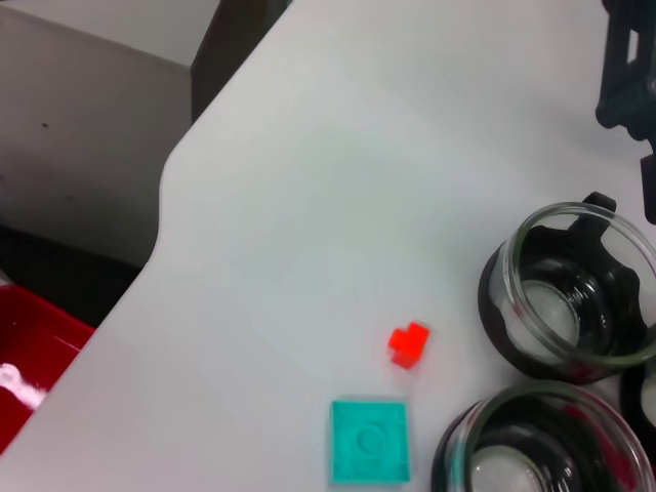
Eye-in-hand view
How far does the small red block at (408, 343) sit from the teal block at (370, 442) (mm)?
45 mm.

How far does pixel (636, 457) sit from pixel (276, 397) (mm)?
142 mm.

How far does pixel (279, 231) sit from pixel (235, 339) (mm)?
58 mm.

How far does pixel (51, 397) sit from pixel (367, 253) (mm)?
151 mm.

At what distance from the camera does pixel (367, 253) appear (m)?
0.303 m.

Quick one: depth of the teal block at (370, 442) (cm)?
25.8 cm.

